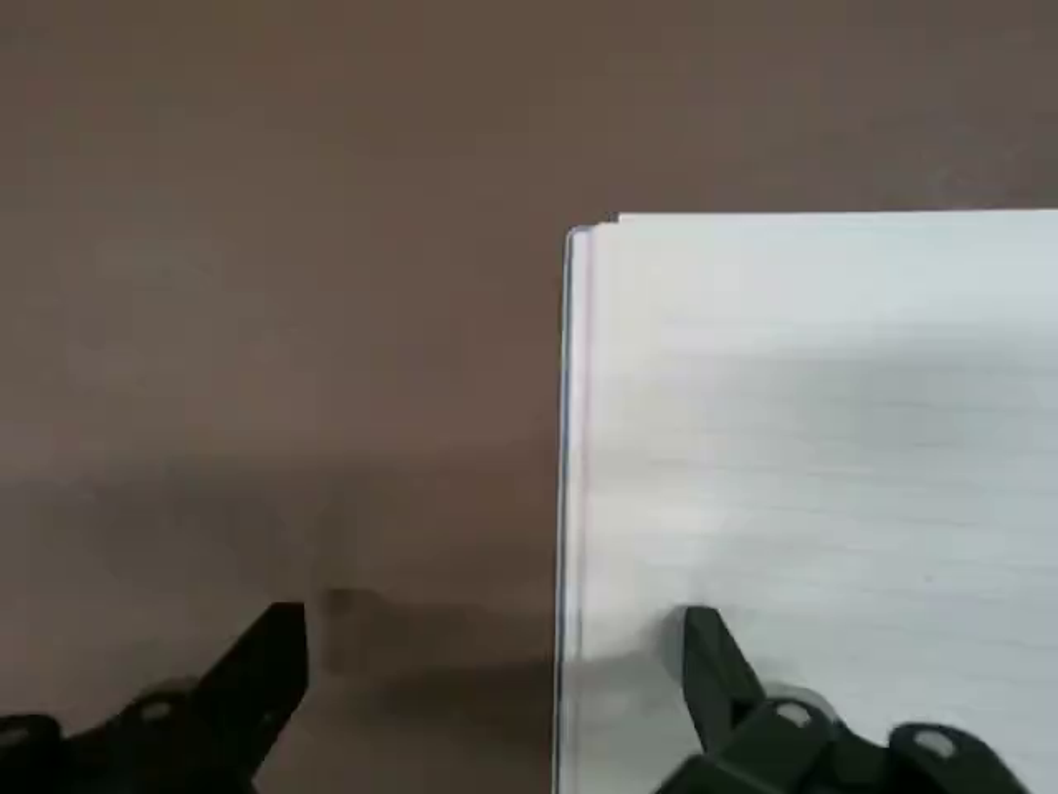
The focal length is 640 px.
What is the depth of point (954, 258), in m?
0.134
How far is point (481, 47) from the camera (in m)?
0.150
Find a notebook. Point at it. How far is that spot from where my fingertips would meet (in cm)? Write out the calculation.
Where the fingertips would meet: pixel (497, 614), depth ~ 15.6 cm
Notebook: pixel (810, 401), depth ~ 13.9 cm
Forward = object depth - fingertip depth = 13.9 - 15.6 = -1.7 cm
Right of the fingertips ~ 6.9 cm
Down from the fingertips ~ -5.2 cm
Distance = sqrt(forward**2 + right**2 + down**2) = sqrt((-1.7)**2 + 6.9**2 + (-5.2)**2) = 8.8 cm
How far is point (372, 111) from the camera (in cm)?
15.3
